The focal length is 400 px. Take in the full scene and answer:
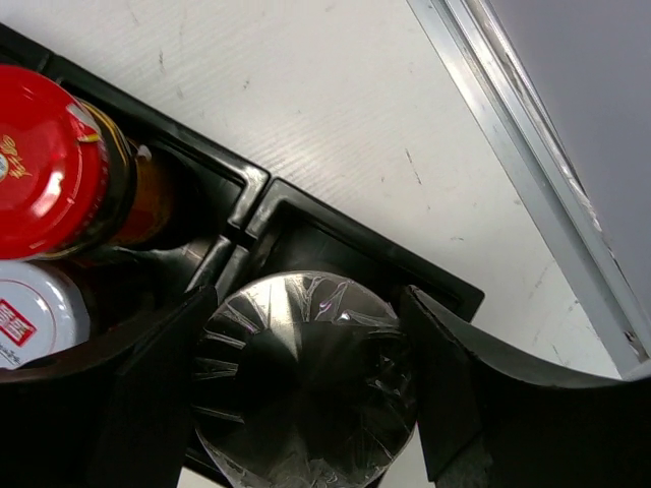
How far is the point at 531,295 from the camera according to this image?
276mm

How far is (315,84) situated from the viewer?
0.880ft

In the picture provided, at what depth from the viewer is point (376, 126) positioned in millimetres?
270

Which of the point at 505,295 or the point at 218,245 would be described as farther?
the point at 505,295

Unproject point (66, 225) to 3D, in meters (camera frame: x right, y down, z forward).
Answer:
(-0.086, -0.008, 0.131)

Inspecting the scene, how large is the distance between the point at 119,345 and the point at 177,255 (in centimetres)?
19.1

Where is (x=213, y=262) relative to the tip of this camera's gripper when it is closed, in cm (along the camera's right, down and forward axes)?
(-4.8, -1.0, 4.2)

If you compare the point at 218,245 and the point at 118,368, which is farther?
the point at 218,245

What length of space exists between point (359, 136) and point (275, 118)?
0.058 meters

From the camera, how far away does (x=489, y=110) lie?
27.8 cm

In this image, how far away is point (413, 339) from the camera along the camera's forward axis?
0.429ft

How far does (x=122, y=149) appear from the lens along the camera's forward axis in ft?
0.500

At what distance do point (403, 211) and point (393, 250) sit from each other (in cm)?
8.7

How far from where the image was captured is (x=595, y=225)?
287 millimetres

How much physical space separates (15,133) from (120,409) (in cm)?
10.1

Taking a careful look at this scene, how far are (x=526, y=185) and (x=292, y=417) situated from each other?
0.808 feet

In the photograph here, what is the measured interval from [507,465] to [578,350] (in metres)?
0.257

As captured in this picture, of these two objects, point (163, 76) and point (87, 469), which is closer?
point (87, 469)

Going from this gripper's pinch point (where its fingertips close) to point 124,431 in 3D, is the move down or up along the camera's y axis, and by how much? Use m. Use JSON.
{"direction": "down", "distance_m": 0.021}

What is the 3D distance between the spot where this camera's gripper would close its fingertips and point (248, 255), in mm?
54

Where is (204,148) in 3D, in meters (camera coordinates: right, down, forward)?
(-0.058, -0.048, 0.189)

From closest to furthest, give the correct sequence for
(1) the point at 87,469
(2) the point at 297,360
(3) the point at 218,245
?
1. (1) the point at 87,469
2. (2) the point at 297,360
3. (3) the point at 218,245

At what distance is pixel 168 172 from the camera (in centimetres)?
21.0

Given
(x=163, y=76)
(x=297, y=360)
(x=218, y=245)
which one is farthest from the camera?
(x=163, y=76)

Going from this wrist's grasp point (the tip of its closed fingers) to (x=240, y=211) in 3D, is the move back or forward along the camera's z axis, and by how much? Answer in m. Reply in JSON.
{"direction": "forward", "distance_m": 0.041}

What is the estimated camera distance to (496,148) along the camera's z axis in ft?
0.908

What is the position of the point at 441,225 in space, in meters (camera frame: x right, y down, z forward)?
(0.079, -0.017, 0.273)
